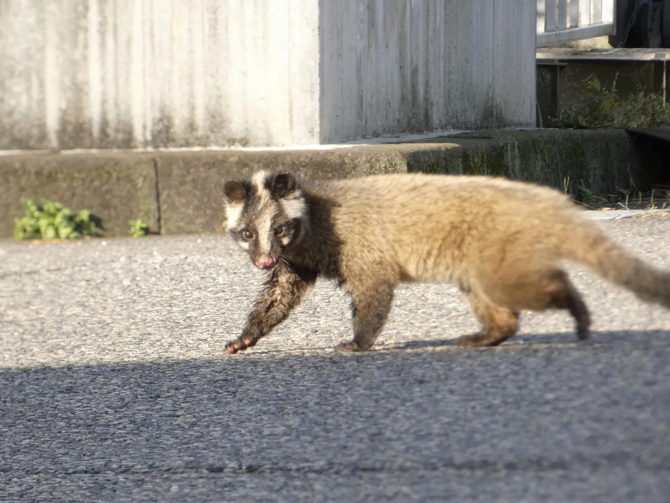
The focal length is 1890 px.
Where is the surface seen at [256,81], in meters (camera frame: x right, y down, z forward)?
(-0.77, -1.67, 18.52)

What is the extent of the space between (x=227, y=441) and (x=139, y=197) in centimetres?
1089

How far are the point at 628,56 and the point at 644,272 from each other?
816 inches

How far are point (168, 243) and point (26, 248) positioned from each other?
4.50 feet

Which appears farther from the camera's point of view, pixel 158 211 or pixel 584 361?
pixel 158 211

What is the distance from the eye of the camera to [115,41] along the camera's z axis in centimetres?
1908

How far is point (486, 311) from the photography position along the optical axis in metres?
9.59

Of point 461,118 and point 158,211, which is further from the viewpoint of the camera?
point 461,118

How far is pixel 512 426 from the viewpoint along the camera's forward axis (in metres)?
6.77

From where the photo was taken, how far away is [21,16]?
19.2 metres

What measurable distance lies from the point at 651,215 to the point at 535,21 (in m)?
9.72

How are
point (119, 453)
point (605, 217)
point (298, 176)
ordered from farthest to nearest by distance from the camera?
point (605, 217) → point (298, 176) → point (119, 453)

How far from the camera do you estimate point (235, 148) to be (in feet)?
61.6

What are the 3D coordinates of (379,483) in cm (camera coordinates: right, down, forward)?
(15, 77, 626)

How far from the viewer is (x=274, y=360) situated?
1006 centimetres

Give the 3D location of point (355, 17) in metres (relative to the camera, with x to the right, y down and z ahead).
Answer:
(0.21, -2.36, 19.09)

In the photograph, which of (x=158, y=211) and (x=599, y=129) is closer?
(x=158, y=211)

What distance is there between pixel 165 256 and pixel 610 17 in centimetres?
1651

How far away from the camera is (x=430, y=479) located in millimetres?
6176

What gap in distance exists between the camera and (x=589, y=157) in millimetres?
23094

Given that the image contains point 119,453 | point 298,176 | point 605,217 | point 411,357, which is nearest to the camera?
point 119,453

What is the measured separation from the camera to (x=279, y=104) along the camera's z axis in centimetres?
1834

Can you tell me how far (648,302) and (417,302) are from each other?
4.38 m
